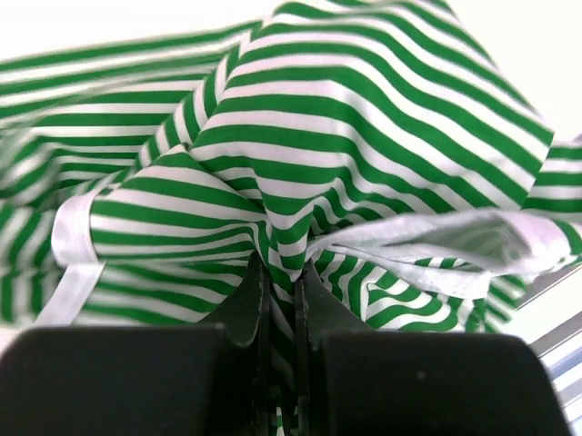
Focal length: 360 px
Seen from the camera, the point at column 275, row 163 lies at a depth of 0.121 meters.
The distance between the lens and the point at column 342, row 86 is 0.126 meters.
Comparing how far the point at column 359, row 153 and the point at column 316, row 320 are from the camera, the farther is the point at column 359, row 153.
The z-distance from the camera to the point at column 422, row 173 is 0.143 meters.
The distance from the point at column 316, row 320 to the point at column 423, row 309 is 0.089 meters.
Between the point at column 422, row 173 and the point at column 143, row 148, the distance is 0.115 meters.
The Euclidean distance from the point at column 275, row 163 to the point at column 359, row 153 measures 0.035 meters.
